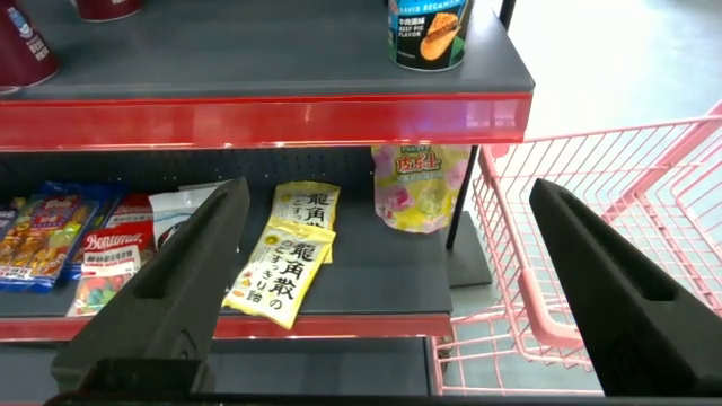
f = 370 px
Operator: The green can located at (429, 32): more than 50 centimetres from the lens or not? Return a boolean.
Robot: False
Operator: Distance, pixel (64, 118) to the green can located at (429, 32) (cm)?
Robot: The direct distance between pixel (64, 118) and the green can located at (429, 32) works out to 28.9 centimetres.
Operator: In this picture, how far from the camera is pixel (560, 62) (cm)?
Robot: Pixel (560, 62) has a depth from the camera of 204.0 centimetres.
Operator: Between pixel (64, 118) and pixel (442, 201), which is nearer the lens?
Robot: Of pixel (442, 201) and pixel (64, 118), the camera is closer to pixel (64, 118).
Operator: From this vantage point, how far off is pixel (445, 377) (cm)?
Robot: The distance from the camera to pixel (445, 377) is 98.6 centimetres.
Operator: What distance is pixel (94, 245) from the camera at (cm)?
Robot: The scene depth at pixel (94, 245) is 65.4 centimetres.
Operator: So how far away from us is pixel (305, 297) in this picture (cm)?
Robot: The scene depth at pixel (305, 297) is 62.7 centimetres.
